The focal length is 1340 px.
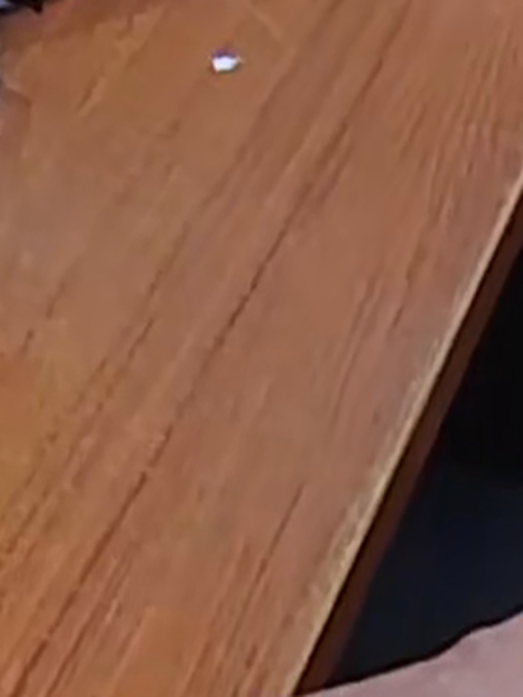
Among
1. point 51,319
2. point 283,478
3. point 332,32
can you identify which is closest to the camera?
point 283,478

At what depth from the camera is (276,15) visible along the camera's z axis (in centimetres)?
49.5

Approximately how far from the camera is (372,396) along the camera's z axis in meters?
0.40

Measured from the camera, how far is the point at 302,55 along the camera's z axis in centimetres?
48.5

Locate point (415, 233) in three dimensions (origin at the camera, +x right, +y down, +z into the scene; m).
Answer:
(0.049, -0.037, 0.427)

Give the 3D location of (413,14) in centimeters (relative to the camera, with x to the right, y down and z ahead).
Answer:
(5.6, -12.3, 48.6)

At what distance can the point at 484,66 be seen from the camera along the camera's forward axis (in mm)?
465

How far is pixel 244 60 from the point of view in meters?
0.48

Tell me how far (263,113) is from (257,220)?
0.05m

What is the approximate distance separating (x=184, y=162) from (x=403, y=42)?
0.311 feet

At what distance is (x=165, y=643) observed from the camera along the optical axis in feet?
1.18

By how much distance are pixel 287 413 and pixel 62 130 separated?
14.8 centimetres

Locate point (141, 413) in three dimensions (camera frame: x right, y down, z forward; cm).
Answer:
(-3.5, 1.9, 40.0)

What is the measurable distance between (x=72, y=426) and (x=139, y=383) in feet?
0.08

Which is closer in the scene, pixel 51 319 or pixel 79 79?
pixel 51 319

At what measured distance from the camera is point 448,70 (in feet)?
1.54

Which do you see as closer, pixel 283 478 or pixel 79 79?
pixel 283 478

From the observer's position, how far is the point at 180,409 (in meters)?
0.40

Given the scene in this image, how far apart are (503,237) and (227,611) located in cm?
14.6

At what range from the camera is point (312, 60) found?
1.582ft

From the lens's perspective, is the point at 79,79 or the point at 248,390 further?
the point at 79,79

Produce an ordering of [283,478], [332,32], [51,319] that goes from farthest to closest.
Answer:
[332,32], [51,319], [283,478]

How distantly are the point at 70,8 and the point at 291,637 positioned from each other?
0.885 feet
